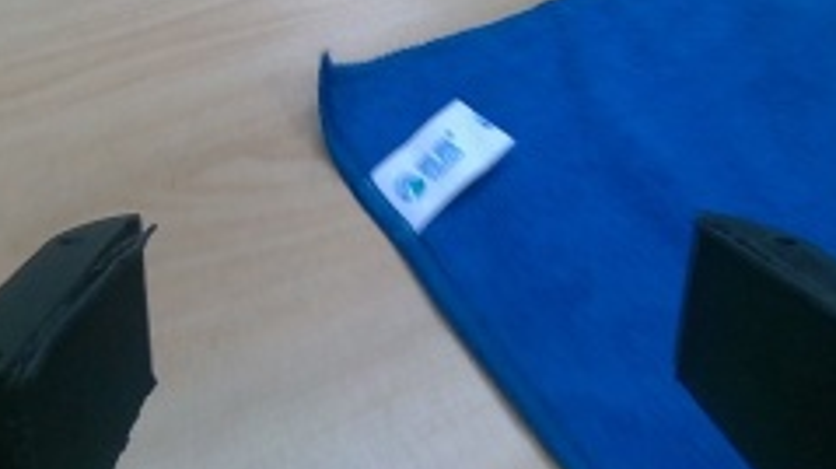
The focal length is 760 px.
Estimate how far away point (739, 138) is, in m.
0.220
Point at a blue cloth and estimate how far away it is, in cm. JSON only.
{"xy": [809, 82], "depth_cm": 23.7}
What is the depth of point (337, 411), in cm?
16.4
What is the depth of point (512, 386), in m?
0.169
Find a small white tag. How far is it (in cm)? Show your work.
Pixel: (459, 145)
Edge pixels: (391, 204), (486, 120)
Apparent size = √((486 - 391)² + (204 - 120)²) = 127 px
Real size ≈ 3.5 cm
Distance = focal length · real size / apparent size = 760 · 3.5 / 127 = 20.9 cm
